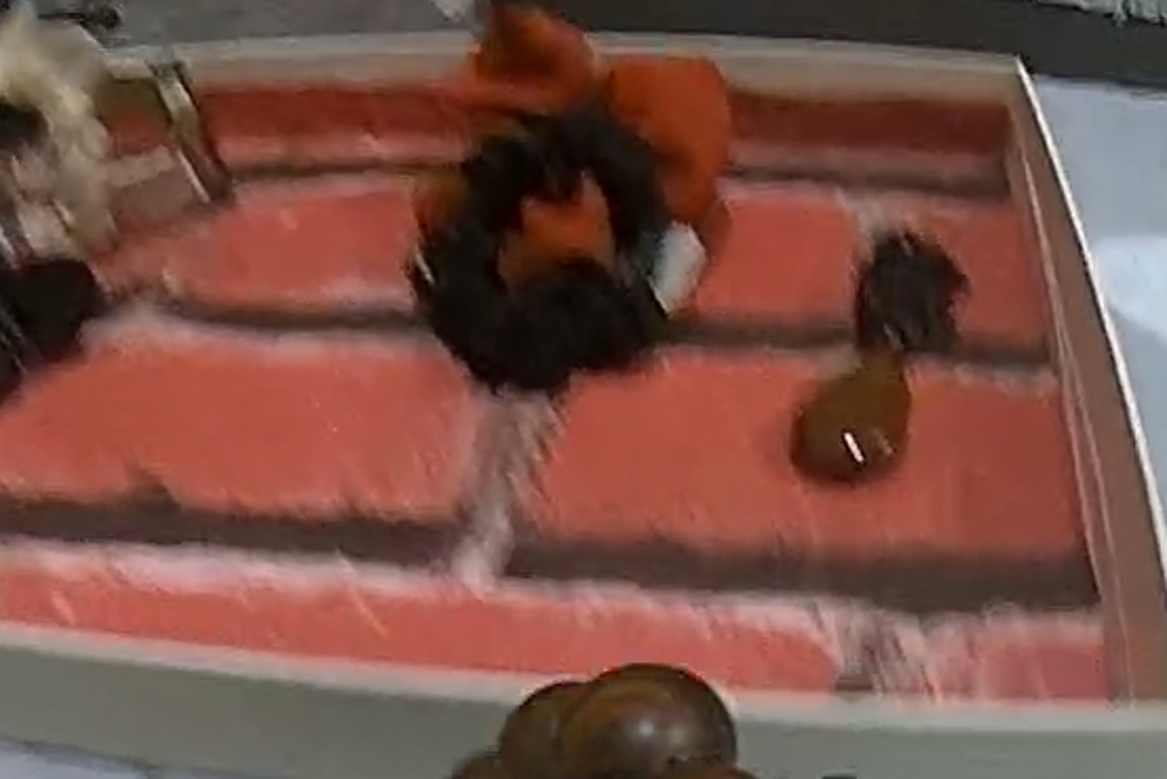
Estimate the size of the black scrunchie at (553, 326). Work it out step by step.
Physical span ≈ 6.3 cm
Edge pixels: (416, 296), (670, 211)
Span in the image = √((670 − 416)² + (296 − 211)²) = 268 px
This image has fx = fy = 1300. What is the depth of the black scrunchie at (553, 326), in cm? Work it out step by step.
Depth = focal length × physical span / span in the image = 1300 × 6.3 / 268 = 30.6 cm
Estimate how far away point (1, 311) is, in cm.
28.2
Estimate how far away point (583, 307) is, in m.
0.292
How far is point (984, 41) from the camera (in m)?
1.511
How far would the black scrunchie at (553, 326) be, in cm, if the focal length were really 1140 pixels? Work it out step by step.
Depth = focal length × physical span / span in the image = 1140 × 6.3 / 268 = 26.8 cm
